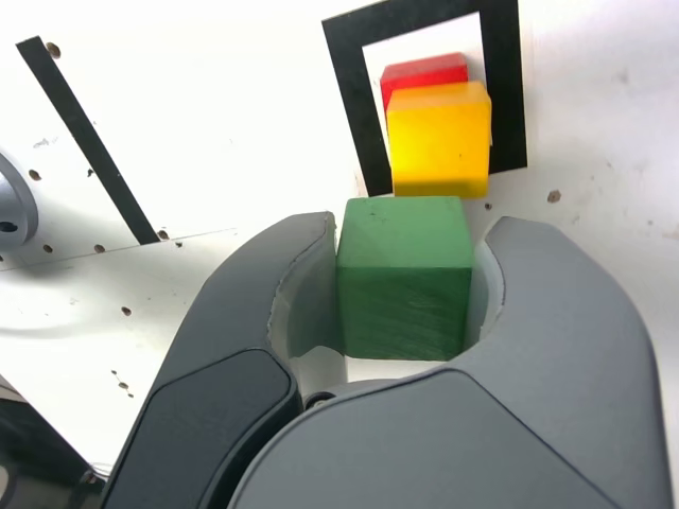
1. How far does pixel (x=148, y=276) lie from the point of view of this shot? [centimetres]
34.7cm.
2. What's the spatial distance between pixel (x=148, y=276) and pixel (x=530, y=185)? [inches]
11.8in.
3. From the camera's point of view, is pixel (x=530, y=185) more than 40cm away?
Nope.
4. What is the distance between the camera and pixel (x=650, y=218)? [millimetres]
249mm.
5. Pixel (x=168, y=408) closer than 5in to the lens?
Yep.
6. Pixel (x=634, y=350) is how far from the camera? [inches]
2.5in.
